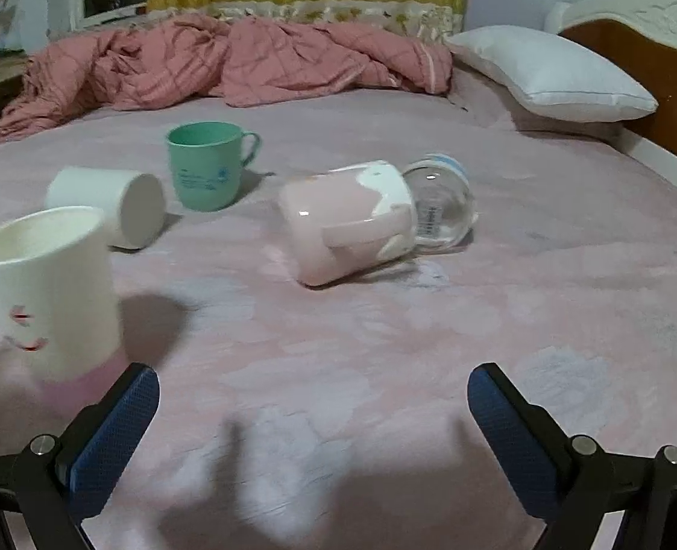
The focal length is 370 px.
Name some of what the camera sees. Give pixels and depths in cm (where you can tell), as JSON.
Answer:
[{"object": "plain white mug", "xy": [110, 206]}, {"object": "clear glass jar", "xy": [442, 206]}, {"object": "green cup", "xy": [203, 169], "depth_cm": 37.2}, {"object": "pink mug", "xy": [345, 224], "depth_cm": 25.5}]

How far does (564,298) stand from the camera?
0.261 metres

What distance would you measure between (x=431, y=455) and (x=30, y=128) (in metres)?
1.279

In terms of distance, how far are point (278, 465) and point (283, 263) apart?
0.183m

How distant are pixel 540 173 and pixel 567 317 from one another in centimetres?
39.4

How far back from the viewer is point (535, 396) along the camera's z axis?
0.190 meters

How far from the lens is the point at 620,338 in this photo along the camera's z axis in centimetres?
22.1

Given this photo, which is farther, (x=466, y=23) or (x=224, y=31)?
(x=466, y=23)

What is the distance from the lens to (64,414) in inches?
6.24

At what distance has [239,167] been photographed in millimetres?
412

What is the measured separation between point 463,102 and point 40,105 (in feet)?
4.348

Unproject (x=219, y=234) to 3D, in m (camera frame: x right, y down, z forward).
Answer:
(-0.115, -0.039, 0.346)

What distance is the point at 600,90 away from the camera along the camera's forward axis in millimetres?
617

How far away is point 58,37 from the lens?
110.7 cm

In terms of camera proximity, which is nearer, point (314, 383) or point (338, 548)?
point (338, 548)

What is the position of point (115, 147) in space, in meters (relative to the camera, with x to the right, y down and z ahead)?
(-0.440, -0.250, 0.605)

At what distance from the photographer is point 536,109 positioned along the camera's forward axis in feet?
2.145

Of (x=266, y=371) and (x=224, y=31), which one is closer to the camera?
(x=266, y=371)
